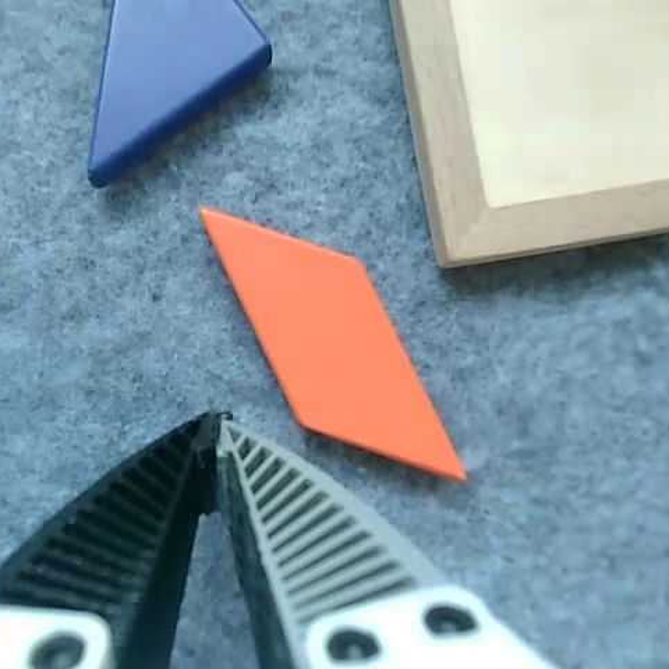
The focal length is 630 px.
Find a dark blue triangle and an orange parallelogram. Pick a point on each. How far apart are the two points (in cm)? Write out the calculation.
Dark blue triangle: pixel (169, 71), depth ≈ 12.7 cm
Orange parallelogram: pixel (332, 342), depth ≈ 12.3 cm
Gap in the image plane ≈ 6.3 cm
Depth gap = 12.7 - 12.3 = 0.4 cm
Straight-line distance = sqrt(gap in the image plane^2 + depth gap^2) = sqrt(6.3^2 + 0.4^2) = 6.3 cm
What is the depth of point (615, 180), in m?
0.128
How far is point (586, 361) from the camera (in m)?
0.129
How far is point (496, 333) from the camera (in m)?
0.130
